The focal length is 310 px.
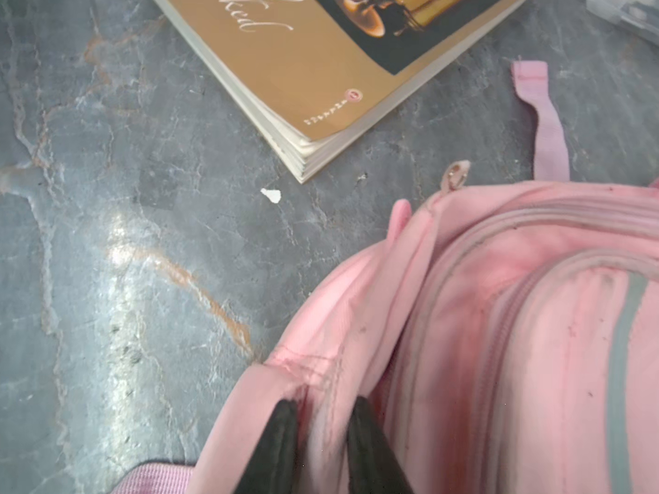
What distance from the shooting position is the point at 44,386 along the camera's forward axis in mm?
126

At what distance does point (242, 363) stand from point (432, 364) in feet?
0.271

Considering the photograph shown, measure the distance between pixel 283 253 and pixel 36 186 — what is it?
0.115 m

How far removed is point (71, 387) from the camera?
128mm

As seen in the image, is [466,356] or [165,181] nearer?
[466,356]

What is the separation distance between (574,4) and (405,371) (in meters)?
0.286

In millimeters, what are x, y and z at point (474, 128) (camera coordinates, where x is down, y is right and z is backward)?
(-69, 89, -192)

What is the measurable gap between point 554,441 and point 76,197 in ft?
0.687

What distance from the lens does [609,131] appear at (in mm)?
216

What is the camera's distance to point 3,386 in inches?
4.83

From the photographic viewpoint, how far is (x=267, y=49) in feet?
0.480

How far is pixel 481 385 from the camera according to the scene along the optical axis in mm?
110

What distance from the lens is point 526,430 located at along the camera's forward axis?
104 millimetres

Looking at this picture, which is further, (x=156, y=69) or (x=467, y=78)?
(x=467, y=78)

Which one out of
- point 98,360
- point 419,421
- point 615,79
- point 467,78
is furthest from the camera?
point 615,79

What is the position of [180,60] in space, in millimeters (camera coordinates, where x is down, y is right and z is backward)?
(-92, -79, -158)

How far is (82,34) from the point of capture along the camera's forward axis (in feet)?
0.490

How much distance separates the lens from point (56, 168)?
13.8cm

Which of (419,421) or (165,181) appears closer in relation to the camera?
(419,421)

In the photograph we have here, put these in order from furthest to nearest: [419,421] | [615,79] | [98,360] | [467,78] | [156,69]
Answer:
[615,79] > [467,78] > [156,69] > [98,360] > [419,421]

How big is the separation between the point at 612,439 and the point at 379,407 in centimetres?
8.4

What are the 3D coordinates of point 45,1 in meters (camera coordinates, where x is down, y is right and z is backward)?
(-0.116, -0.143, -0.148)

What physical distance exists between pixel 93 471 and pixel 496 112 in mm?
269
